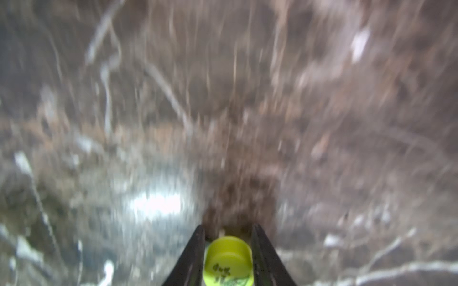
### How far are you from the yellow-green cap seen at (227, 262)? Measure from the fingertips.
0.014 m

